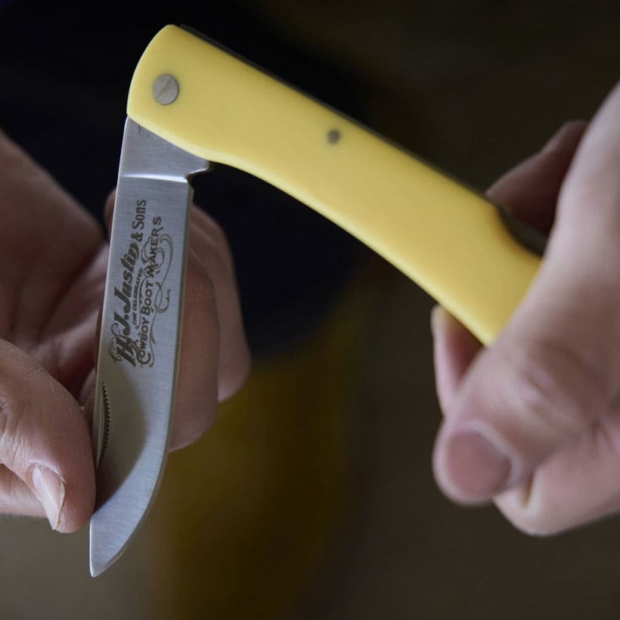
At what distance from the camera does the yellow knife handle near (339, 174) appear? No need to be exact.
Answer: Roughly 22 centimetres
